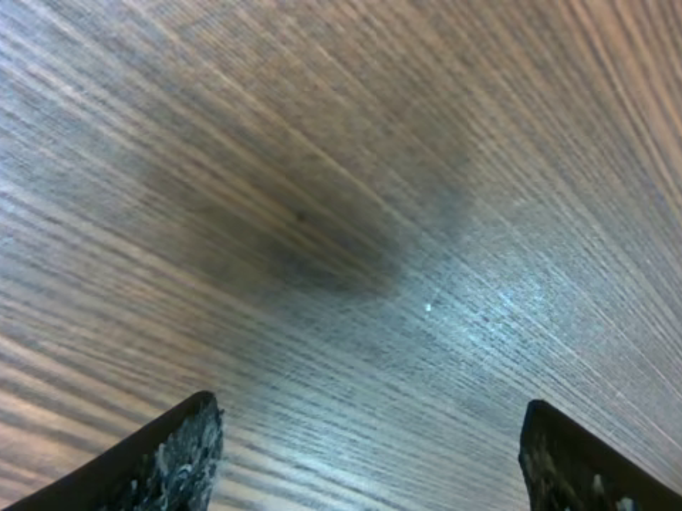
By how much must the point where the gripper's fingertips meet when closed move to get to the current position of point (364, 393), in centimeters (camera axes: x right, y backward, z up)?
(0.0, -2.6, -0.2)

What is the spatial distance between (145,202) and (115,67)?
2.3 cm

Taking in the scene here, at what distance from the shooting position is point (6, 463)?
10.3 cm

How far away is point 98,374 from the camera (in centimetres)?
10.0

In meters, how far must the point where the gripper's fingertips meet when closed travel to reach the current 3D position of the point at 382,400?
0.03

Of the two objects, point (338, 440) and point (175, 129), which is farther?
point (338, 440)

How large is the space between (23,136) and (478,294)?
0.328 ft

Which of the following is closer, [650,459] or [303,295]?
[303,295]

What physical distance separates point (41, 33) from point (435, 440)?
132 mm

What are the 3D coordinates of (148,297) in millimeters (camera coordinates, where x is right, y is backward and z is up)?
(-38, -96, -8)

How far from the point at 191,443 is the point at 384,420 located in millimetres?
60

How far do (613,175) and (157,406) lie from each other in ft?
0.41

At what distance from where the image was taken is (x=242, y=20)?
0.263ft

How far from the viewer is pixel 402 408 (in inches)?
4.99

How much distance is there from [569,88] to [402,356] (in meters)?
0.08

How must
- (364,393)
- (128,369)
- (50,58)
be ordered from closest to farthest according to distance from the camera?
(50,58) → (128,369) → (364,393)

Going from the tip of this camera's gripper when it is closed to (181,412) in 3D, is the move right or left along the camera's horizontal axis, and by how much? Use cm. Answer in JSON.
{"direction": "left", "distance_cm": 3.5}

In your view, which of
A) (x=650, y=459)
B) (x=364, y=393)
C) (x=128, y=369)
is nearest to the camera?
(x=128, y=369)

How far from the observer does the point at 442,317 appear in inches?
4.63

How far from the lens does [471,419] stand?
13.7cm

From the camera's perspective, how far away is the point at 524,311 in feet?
0.41

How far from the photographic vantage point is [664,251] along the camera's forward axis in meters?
0.13

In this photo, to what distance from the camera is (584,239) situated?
0.12 meters

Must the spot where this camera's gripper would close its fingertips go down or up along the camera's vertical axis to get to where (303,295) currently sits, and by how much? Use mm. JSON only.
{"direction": "up", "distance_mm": 25}

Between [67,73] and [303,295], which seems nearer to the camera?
[67,73]

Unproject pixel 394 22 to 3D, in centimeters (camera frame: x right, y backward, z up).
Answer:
(1.0, -8.6, 4.4)

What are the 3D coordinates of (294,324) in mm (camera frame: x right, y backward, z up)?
(-10, -107, -16)
